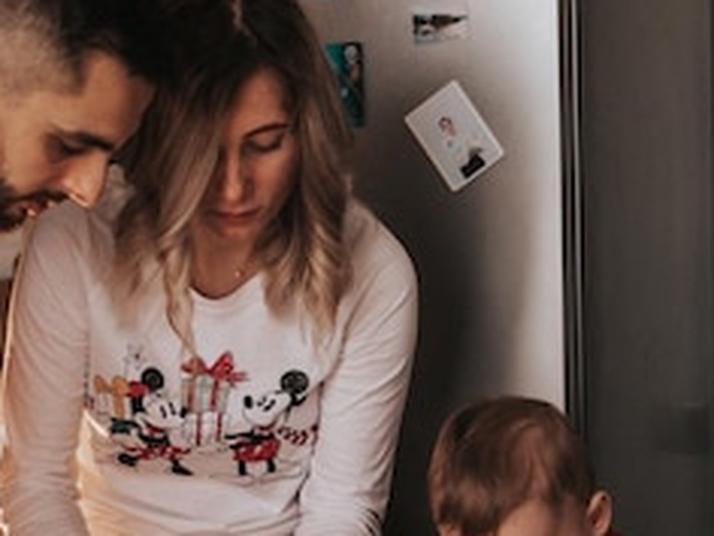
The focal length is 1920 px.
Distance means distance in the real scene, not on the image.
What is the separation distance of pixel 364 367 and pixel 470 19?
64cm

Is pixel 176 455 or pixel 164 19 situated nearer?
pixel 164 19

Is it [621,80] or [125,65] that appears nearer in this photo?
[125,65]

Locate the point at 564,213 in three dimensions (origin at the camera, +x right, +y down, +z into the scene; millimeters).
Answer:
(269, -71, 2516)

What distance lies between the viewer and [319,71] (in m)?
2.03

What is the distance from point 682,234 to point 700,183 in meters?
0.11

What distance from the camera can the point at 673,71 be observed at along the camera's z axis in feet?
9.34

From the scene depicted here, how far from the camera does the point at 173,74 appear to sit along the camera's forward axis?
1.88m

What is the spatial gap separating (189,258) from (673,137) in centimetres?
105

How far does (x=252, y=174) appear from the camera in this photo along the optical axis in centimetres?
200

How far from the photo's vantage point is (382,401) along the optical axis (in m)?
2.09

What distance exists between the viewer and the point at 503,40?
2.52 meters

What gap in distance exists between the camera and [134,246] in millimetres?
2027

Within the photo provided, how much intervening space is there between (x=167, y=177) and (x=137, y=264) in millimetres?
112

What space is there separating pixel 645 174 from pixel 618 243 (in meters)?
0.13

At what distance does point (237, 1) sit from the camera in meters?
1.99

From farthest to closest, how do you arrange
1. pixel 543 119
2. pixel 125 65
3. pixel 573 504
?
pixel 543 119 → pixel 573 504 → pixel 125 65

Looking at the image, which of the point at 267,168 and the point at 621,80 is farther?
the point at 621,80

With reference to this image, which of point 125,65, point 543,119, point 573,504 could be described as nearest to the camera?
point 125,65

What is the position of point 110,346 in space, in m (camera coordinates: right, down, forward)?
(-0.27, 0.08, 2.05)

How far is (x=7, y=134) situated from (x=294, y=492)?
2.15 feet

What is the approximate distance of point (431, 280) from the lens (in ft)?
8.47

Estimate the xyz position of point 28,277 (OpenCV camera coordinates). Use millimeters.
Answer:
(-355, 10, 2058)
